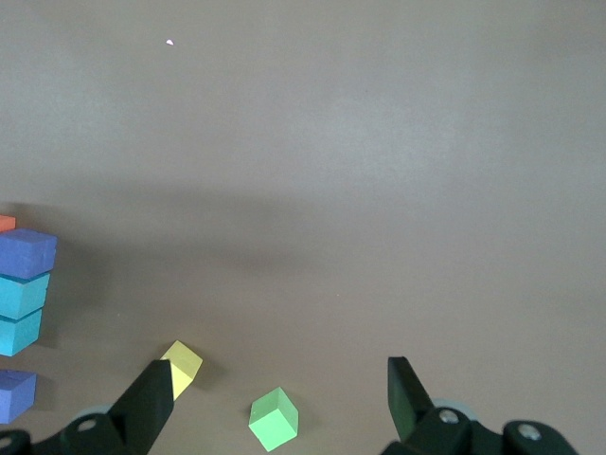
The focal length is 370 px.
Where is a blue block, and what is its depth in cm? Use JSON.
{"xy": [28, 250], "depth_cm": 55.3}
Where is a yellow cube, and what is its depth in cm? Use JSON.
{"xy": [186, 364], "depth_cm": 60.2}
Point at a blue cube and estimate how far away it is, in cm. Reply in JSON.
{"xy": [22, 296], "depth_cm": 56.4}
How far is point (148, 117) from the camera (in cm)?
57.2
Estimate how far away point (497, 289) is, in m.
0.61
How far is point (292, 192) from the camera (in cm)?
59.0
